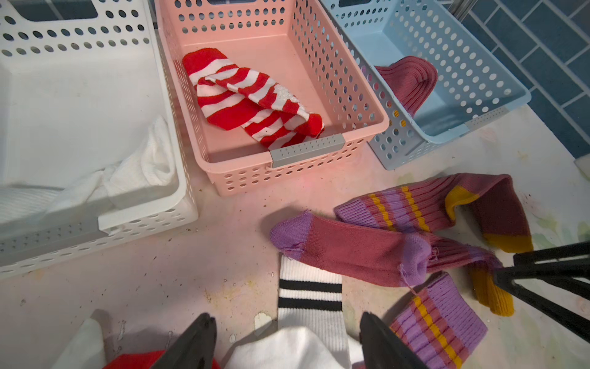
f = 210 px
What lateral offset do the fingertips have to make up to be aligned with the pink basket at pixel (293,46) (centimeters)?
1.1 cm to the right.
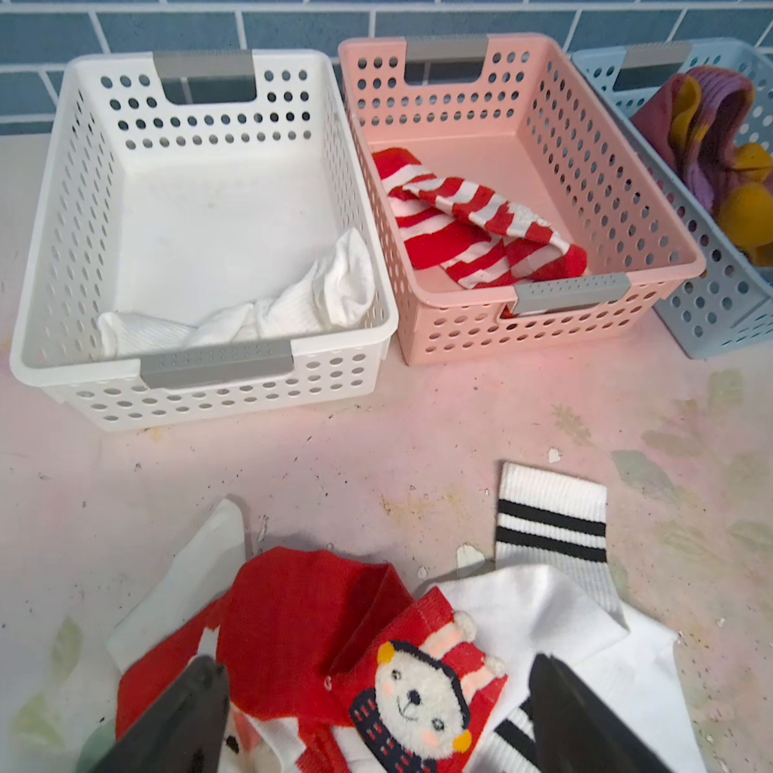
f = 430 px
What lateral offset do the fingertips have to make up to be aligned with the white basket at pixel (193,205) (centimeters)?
17.1 cm to the left.
